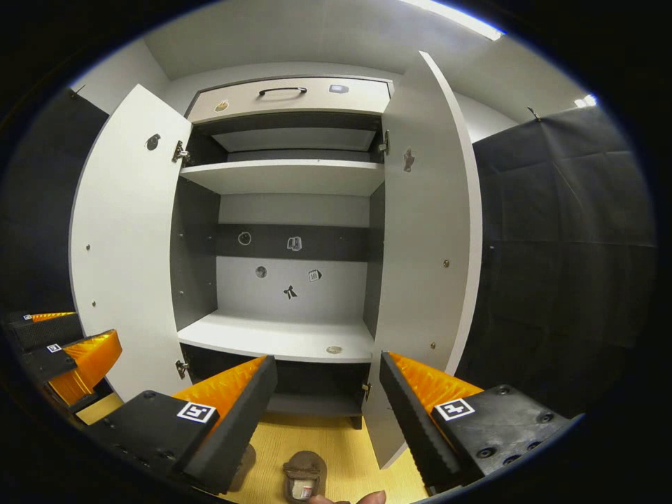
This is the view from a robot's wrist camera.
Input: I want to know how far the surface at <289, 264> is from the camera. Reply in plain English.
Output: Measured from the camera, the surface at <289, 264> is 706 mm away.
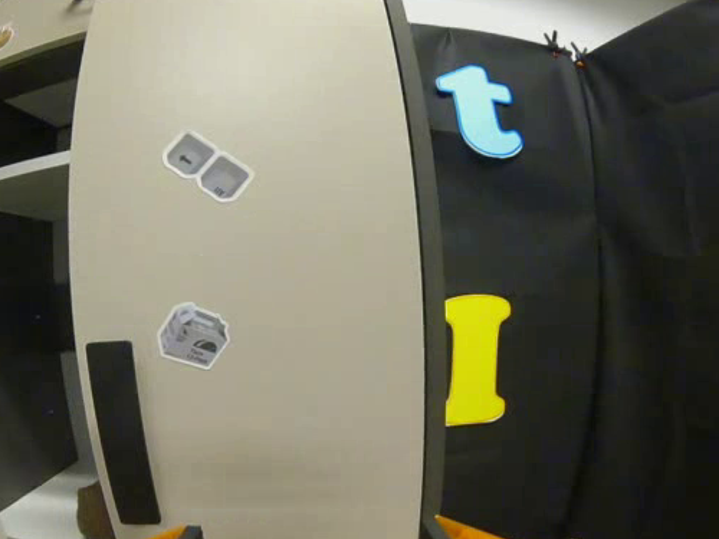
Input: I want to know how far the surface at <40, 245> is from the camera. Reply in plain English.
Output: Measured from the camera, the surface at <40, 245> is 577 mm away.
